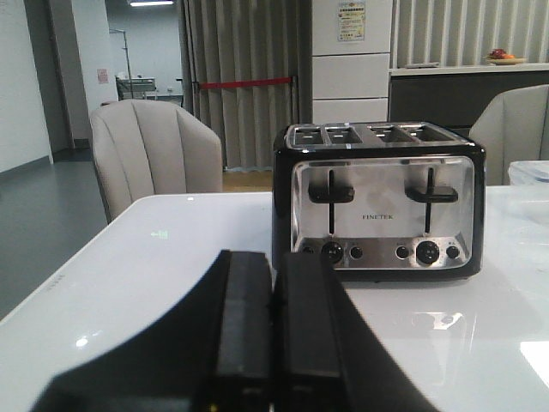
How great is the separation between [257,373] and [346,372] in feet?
0.049

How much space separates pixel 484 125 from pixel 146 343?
1.781 meters

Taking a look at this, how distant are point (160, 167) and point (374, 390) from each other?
1638mm

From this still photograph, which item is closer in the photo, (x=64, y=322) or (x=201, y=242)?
(x=64, y=322)

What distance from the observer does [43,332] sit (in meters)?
0.465

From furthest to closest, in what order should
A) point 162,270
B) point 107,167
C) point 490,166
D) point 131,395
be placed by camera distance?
point 490,166 → point 107,167 → point 162,270 → point 131,395

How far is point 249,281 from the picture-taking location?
102 millimetres

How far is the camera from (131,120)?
5.188 feet

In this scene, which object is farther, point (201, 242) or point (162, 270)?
point (201, 242)

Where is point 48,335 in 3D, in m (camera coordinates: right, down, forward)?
(-0.246, 0.161, 0.461)

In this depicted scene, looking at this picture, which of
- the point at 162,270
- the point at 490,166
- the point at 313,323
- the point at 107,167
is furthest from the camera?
the point at 490,166

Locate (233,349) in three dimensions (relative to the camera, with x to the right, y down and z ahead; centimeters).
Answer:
(-0.8, 3.0, 7.7)

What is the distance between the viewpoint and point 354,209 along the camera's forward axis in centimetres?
51.1

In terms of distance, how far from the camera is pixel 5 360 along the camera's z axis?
42.1 centimetres

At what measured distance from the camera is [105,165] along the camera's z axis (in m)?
1.414

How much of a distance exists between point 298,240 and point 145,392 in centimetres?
46.5

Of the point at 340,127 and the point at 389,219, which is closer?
the point at 389,219

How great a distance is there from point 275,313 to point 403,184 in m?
0.433

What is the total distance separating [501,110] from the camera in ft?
5.387

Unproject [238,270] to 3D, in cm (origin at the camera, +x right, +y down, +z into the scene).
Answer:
(-0.9, 2.1, 10.7)

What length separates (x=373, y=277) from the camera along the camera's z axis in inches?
20.54

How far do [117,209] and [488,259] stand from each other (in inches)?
47.29

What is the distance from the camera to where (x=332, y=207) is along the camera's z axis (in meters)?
0.509
